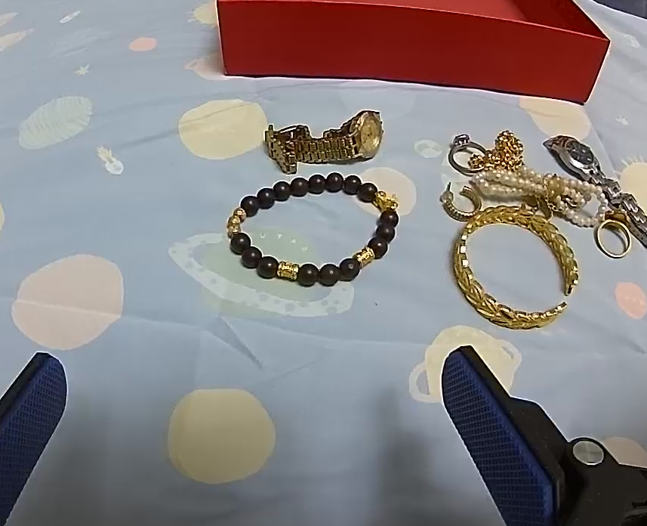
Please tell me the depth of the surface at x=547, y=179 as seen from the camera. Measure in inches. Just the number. 8.0
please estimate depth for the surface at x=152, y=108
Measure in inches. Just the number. 9.3
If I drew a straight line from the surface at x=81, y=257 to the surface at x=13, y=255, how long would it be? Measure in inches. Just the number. 1.4
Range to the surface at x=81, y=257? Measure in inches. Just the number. 7.0
